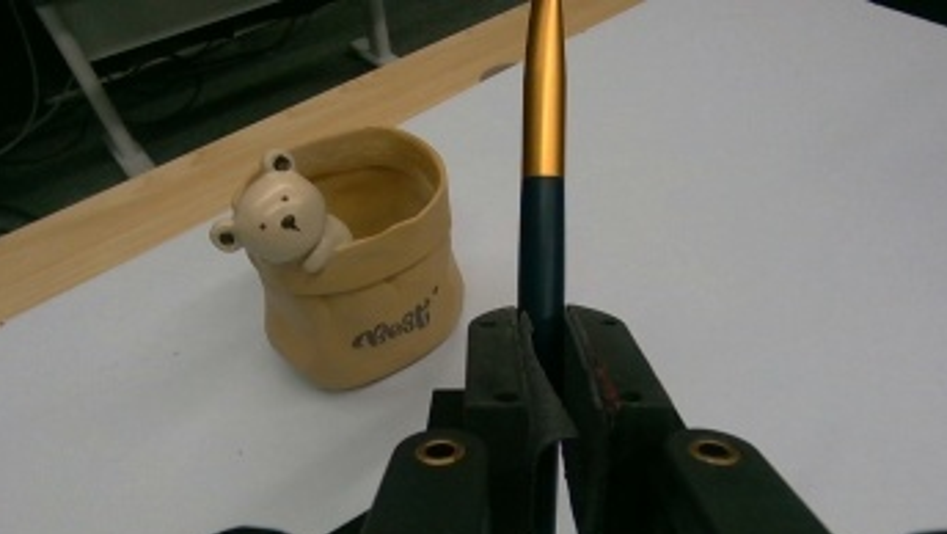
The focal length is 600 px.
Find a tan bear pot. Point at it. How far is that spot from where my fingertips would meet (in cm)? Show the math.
Where the fingertips would meet: pixel (533, 370), depth ≈ 11.4 cm
Tan bear pot: pixel (356, 260), depth ≈ 20.2 cm
Forward = object depth - fingertip depth = 20.2 - 11.4 = 8.8 cm
Right of the fingertips ≈ -5.2 cm
Down from the fingertips ≈ -3.1 cm
Straight-line distance = sqrt(forward^2 + right^2 + down^2) = sqrt(8.8^2 + (-5.2)^2 + (-3.1)^2) = 10.7 cm
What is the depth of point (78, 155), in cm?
158.2
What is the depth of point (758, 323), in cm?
27.1
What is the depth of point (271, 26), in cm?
195.6
